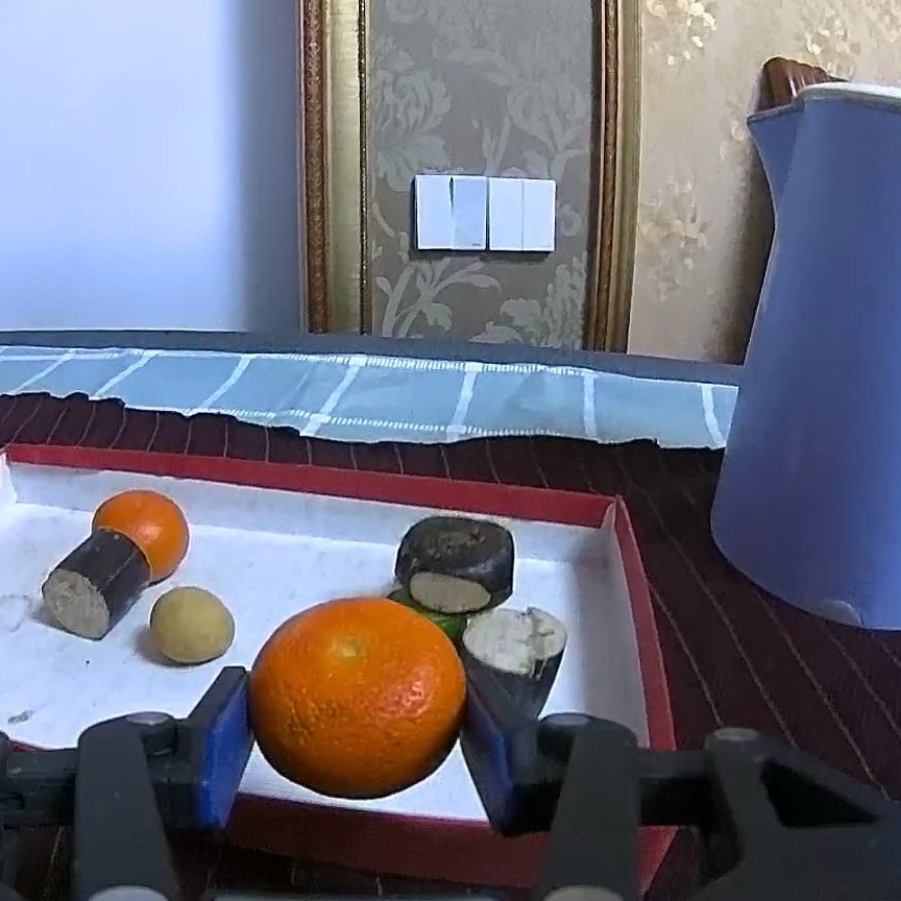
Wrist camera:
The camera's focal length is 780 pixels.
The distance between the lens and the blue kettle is 28 centimeters.
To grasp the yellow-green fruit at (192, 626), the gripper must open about 3 centimeters.
